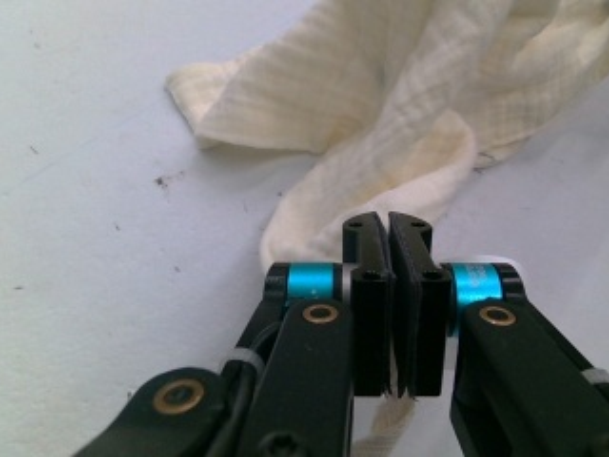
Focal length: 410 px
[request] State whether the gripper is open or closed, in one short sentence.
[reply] The gripper is closed or very nearly closed.
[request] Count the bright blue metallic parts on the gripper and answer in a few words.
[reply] Two blue parts
[request] What's the camera's distance to the cloth at (387, 105)?
[reply] roughly 17.1 cm
[request] Need depth of the surface at (332, 296) from the camera.
[reply] roughly 8.4 cm
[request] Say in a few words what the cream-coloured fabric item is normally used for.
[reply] Wiping or drying things
